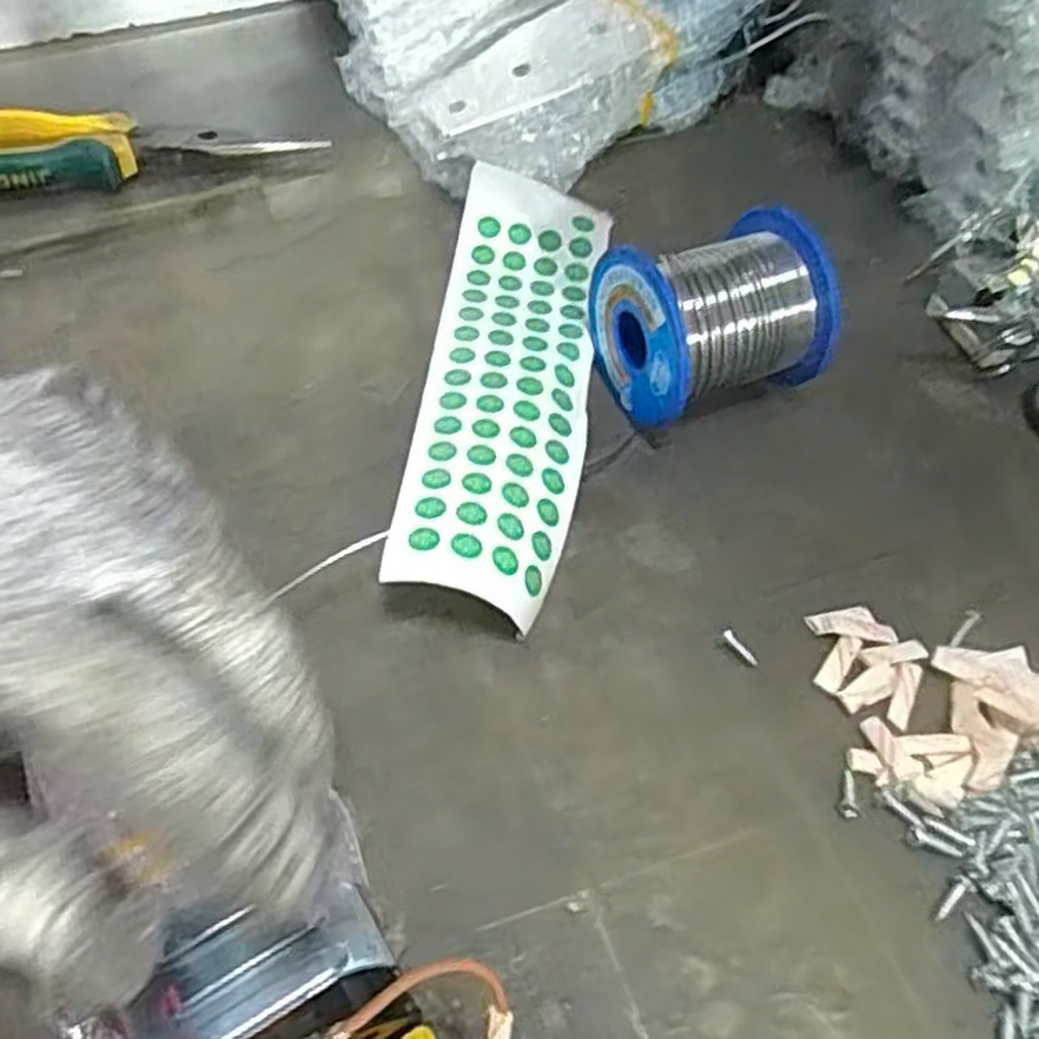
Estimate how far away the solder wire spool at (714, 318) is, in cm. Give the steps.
Endpoints: (593, 350), (838, 285)
Real span ≈ 9.1 cm
Span in the image = √((838 − 593)² + (350 − 285)²) = 253 px
Focal length ≈ 920 px
Depth = focal length × real span ÷ span in the image = 920 × 9.1 ÷ 253 = 33.1 cm
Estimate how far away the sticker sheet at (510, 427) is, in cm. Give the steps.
Endpoints: (553, 187), (456, 592)
Real span ≈ 15.3 cm
Span in the image = √((553 − 456)² + (592 − 187)²) = 416 px
Depth = focal length × real span ÷ span in the image = 920 × 15.3 ÷ 416 = 33.8 cm
